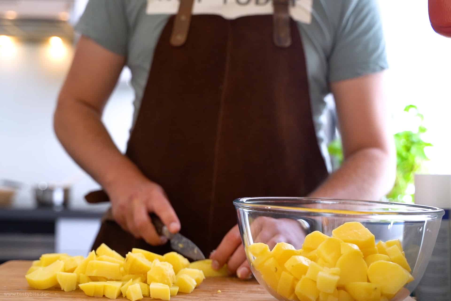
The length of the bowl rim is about 246mm.
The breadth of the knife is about 24mm.
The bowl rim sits 815mm from the camera.
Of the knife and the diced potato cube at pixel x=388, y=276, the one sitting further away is the knife.
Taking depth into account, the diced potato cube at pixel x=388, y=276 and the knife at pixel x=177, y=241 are 366mm apart.
